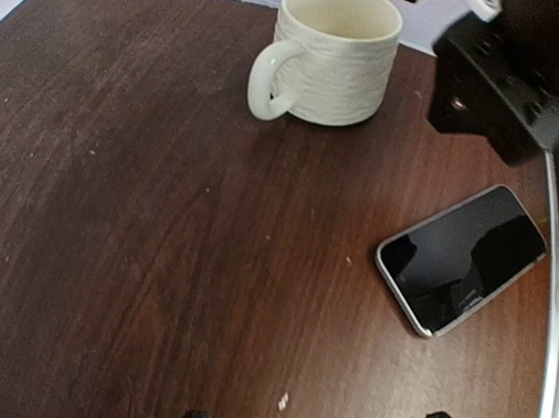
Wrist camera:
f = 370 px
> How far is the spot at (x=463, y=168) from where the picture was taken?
28.8 cm
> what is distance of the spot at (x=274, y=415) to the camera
19.2 cm
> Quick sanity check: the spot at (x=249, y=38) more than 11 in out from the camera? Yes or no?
Yes
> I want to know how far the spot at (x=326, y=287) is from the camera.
23.2 cm
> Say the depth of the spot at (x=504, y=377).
20.3 cm
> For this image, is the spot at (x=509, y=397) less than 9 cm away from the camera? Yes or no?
No
